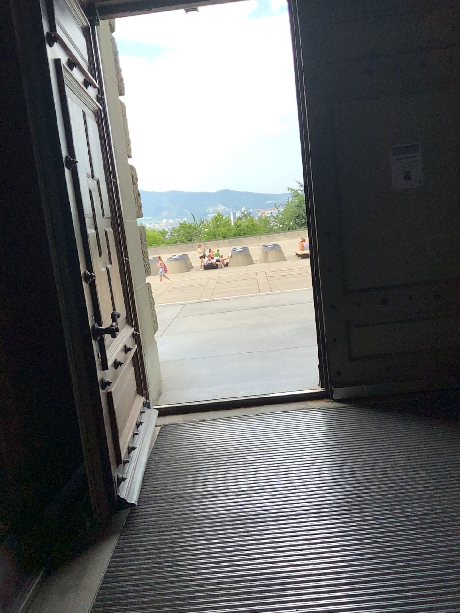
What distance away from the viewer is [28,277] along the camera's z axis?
2893 millimetres

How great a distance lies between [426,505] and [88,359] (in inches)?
67.1

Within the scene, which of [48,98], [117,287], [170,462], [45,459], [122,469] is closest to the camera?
[48,98]

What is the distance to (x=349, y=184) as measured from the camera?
357cm

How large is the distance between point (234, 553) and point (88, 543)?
0.70 meters

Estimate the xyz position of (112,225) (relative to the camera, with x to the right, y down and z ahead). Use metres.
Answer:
(-0.79, -0.53, 3.41)

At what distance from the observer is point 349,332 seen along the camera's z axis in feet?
12.3

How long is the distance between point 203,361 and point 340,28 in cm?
302

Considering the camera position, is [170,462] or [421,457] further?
[170,462]

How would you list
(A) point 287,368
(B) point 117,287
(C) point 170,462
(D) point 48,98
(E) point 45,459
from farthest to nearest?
(A) point 287,368 > (B) point 117,287 > (C) point 170,462 > (E) point 45,459 > (D) point 48,98

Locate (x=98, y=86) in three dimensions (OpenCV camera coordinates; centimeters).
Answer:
(-84, -139, 325)

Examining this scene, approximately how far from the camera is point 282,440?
3227 mm

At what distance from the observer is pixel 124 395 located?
10.2 ft

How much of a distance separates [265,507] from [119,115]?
3.06 metres

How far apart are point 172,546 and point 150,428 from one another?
1.35 meters

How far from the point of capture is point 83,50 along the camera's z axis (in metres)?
2.97

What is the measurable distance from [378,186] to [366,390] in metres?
1.47

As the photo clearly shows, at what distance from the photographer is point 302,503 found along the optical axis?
8.22 ft

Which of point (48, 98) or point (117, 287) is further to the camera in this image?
point (117, 287)

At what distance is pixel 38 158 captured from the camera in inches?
86.1

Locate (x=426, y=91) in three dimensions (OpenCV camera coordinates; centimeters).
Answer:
(132, -144, 344)

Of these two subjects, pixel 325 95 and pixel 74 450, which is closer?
pixel 74 450

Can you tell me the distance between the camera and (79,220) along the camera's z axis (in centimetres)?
241
